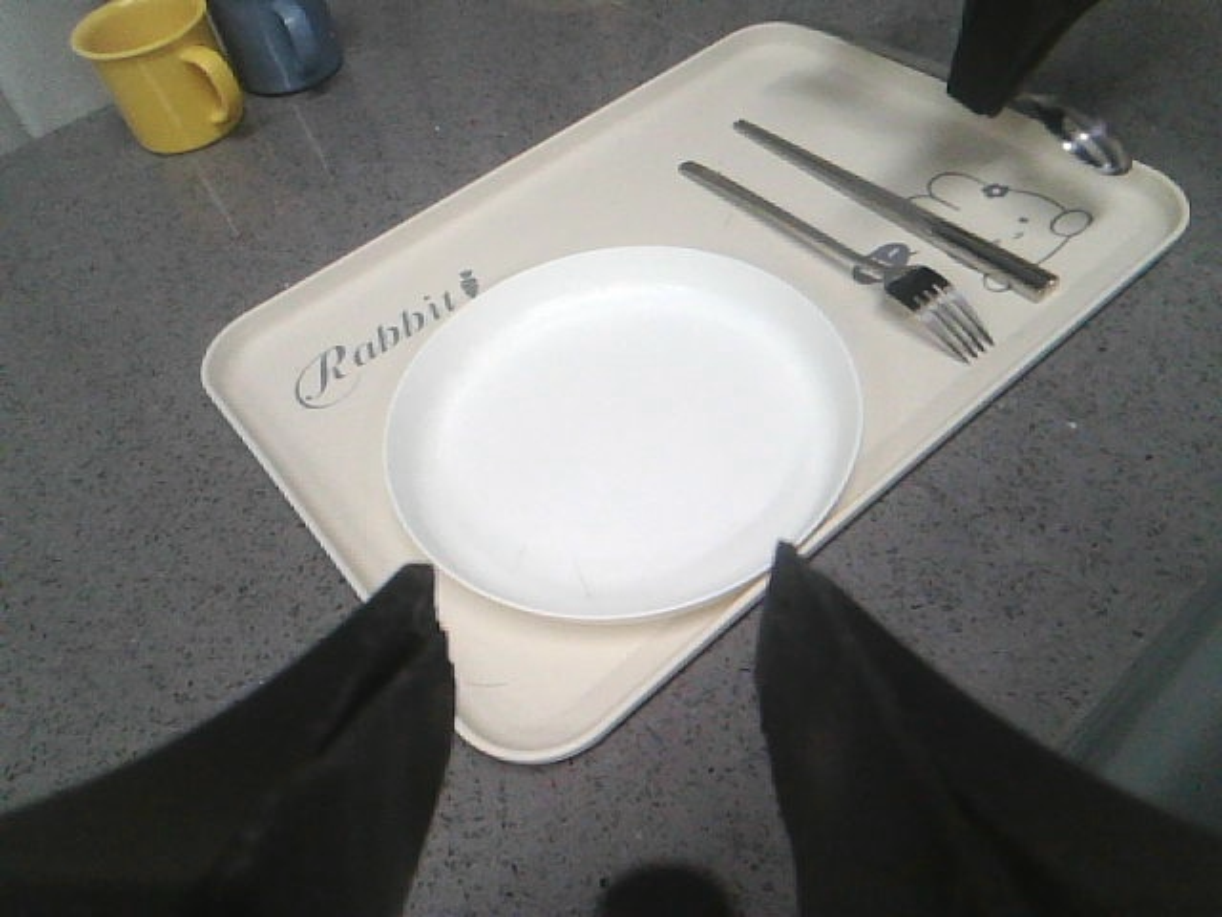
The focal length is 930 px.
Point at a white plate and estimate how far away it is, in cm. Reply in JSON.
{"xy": [613, 434], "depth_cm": 37.3}
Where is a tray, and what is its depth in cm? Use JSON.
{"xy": [302, 373], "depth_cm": 42.3}
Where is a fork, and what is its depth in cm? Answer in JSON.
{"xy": [919, 287], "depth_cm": 38.4}
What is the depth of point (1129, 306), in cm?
38.6
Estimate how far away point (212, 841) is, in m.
0.06
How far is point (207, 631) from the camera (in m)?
0.34
